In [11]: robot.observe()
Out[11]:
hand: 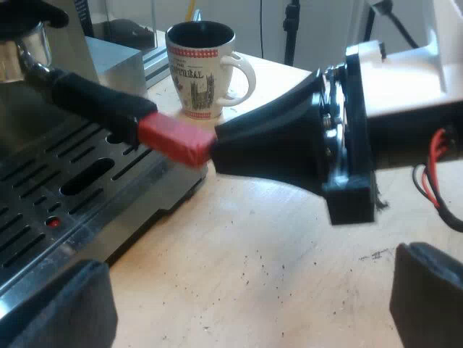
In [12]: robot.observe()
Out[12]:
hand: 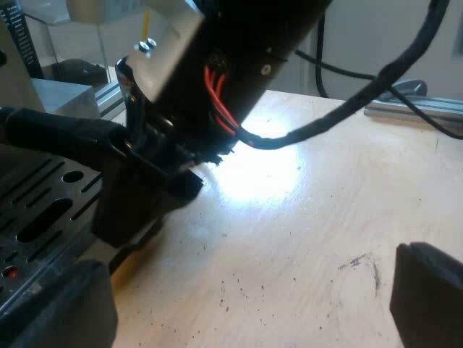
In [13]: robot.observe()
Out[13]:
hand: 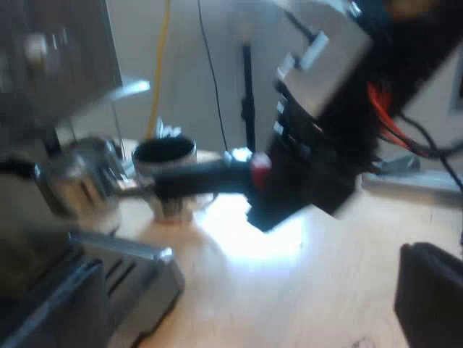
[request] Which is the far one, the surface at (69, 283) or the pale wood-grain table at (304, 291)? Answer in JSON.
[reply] {"answer": "pale wood-grain table at (304, 291)"}
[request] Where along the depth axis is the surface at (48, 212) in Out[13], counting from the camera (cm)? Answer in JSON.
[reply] {"answer_cm": 46.9}
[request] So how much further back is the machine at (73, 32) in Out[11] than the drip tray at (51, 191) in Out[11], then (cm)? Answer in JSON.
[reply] {"answer_cm": 5.7}
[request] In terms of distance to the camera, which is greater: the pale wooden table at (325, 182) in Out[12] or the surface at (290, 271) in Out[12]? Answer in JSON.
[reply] {"answer": "pale wooden table at (325, 182) in Out[12]"}
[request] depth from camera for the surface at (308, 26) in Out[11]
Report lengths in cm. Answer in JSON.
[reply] {"answer_cm": 142.2}
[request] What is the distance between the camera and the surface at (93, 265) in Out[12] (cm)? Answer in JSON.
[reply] {"answer_cm": 11.0}
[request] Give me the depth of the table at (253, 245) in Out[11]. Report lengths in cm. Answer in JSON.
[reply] {"answer_cm": 39.5}
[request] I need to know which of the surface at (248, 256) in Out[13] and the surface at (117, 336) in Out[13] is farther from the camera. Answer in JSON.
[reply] {"answer": "surface at (248, 256) in Out[13]"}
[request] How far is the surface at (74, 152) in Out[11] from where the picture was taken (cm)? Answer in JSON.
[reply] {"answer_cm": 40.4}
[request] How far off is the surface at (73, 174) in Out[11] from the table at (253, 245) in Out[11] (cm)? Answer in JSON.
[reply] {"answer_cm": 16.9}
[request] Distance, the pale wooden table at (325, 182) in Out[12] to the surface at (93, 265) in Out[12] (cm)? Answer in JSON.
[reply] {"answer_cm": 39.0}
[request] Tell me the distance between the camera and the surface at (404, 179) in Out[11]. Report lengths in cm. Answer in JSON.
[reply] {"answer_cm": 47.3}
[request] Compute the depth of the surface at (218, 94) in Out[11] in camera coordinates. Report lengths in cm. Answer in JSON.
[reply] {"answer_cm": 53.3}
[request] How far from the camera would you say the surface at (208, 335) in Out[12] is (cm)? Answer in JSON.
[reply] {"answer_cm": 32.8}
